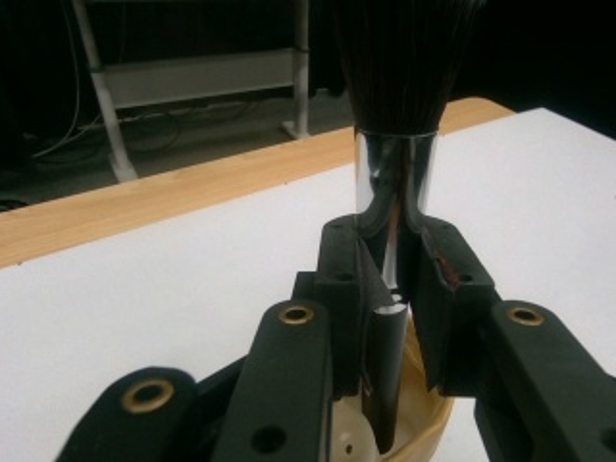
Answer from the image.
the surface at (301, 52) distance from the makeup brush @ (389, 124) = 169.6 cm
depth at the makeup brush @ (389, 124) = 7.7 cm
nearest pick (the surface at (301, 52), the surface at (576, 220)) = the surface at (576, 220)
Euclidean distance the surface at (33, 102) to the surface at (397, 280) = 171.2 cm
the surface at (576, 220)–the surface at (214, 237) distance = 30.5 cm
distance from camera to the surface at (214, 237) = 31.4 cm
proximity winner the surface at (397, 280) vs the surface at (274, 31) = the surface at (397, 280)
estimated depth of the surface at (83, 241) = 33.1 cm
